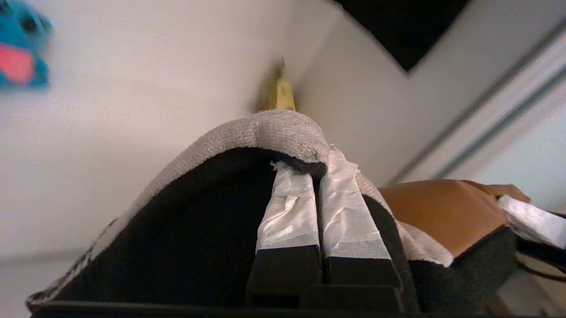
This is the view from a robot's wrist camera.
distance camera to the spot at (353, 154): 73.0 cm
